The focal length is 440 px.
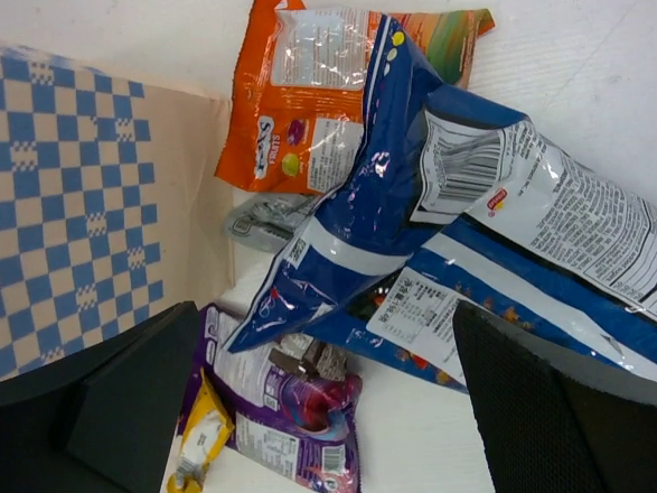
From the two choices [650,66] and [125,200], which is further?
[650,66]

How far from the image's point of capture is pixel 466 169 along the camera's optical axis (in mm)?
195

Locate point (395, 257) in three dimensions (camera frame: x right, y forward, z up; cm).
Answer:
(3.1, 20.4, -0.5)

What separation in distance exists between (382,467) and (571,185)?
0.28m

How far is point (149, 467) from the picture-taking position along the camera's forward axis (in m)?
0.11

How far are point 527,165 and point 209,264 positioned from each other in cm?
21.8

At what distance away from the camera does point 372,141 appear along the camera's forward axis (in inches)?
7.24

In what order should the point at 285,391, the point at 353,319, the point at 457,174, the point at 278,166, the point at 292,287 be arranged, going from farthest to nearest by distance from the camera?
1. the point at 285,391
2. the point at 278,166
3. the point at 353,319
4. the point at 292,287
5. the point at 457,174

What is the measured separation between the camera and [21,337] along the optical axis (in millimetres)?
182

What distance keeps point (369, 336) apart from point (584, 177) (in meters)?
0.14

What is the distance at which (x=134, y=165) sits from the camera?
9.24 inches

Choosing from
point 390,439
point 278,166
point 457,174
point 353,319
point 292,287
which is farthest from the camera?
point 390,439

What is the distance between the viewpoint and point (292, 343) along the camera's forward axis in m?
0.31

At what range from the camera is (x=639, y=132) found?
0.903 ft

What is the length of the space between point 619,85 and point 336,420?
298mm

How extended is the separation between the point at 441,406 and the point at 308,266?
0.664 ft

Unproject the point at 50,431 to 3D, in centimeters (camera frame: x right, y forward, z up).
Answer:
(-4.6, 7.1, -3.0)

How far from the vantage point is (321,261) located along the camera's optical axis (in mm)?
206

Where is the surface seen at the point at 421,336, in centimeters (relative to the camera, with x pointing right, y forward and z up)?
(5.6, 26.4, -5.4)

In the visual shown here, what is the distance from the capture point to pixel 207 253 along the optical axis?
0.31 meters

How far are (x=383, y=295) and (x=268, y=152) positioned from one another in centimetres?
12.2

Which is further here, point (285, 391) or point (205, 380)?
point (205, 380)

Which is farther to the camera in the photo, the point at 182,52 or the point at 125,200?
the point at 182,52
